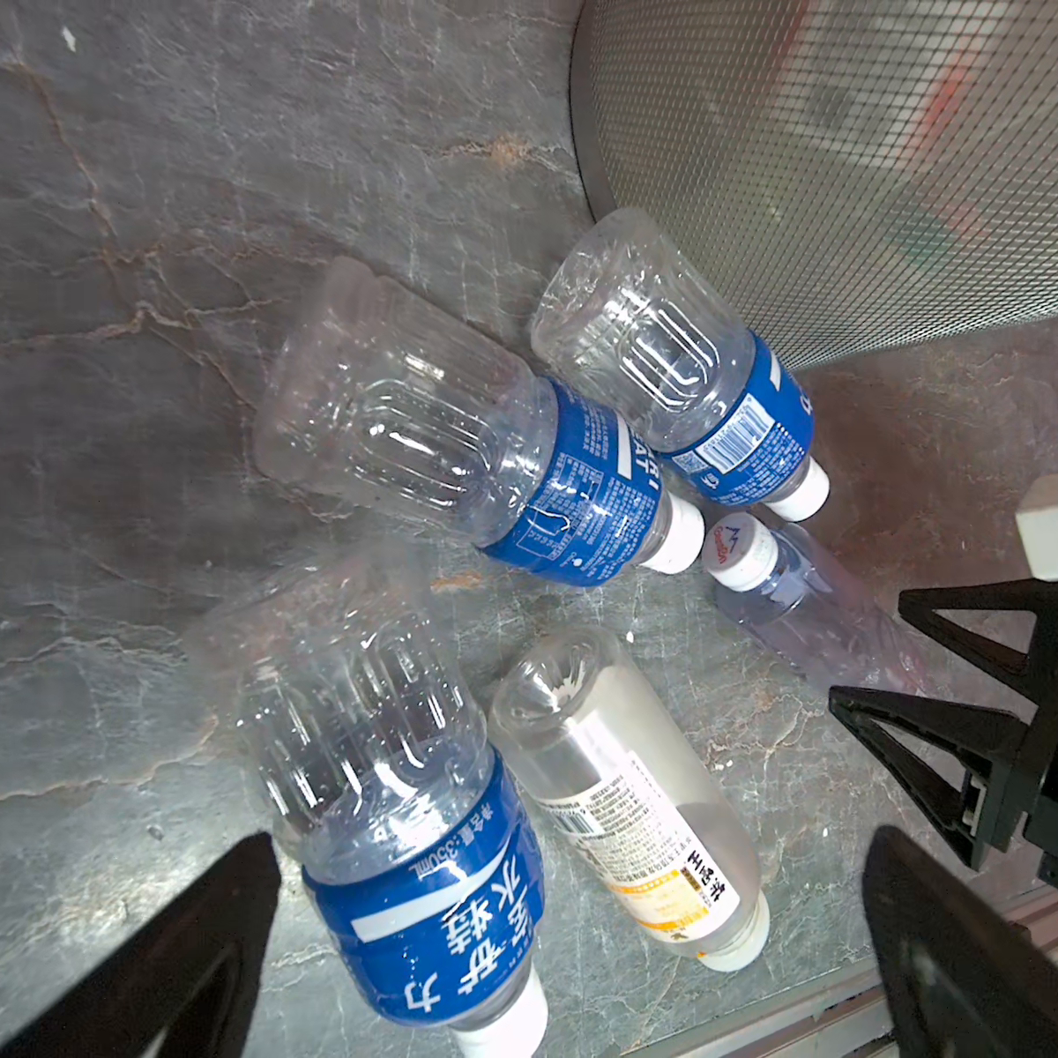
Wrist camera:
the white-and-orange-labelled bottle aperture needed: 2.2 in
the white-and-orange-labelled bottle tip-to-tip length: 6.1 in
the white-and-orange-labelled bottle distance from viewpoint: 8.0 in
